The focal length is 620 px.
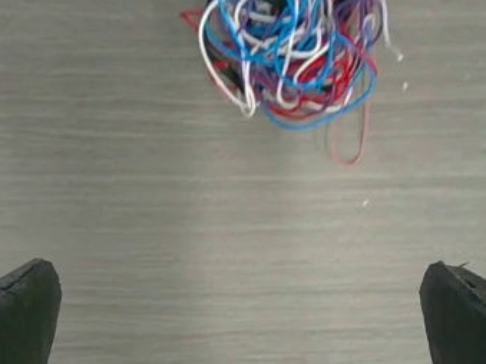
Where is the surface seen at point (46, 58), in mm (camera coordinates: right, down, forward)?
(-114, -72, 367)

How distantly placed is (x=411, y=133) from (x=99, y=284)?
0.21 meters

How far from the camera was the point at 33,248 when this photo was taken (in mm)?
383

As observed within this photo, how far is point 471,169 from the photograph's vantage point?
371 millimetres

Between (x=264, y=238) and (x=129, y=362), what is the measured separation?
0.386ft

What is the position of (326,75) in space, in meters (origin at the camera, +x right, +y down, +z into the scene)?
(0.042, -0.054, 0.312)

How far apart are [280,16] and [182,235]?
0.15m

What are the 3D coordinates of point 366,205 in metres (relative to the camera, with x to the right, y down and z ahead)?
(0.075, 0.015, 0.376)

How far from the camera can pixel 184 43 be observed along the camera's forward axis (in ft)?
1.20

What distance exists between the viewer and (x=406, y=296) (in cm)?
38.3

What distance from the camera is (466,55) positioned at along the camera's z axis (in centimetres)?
36.2

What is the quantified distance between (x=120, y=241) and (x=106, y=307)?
1.71 inches

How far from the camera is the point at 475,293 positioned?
116 millimetres

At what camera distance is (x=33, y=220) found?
0.38 metres

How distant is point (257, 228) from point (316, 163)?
5.3 cm

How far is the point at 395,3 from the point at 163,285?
218 mm

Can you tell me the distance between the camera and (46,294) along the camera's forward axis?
13.9cm

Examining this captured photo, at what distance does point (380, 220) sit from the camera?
377 millimetres
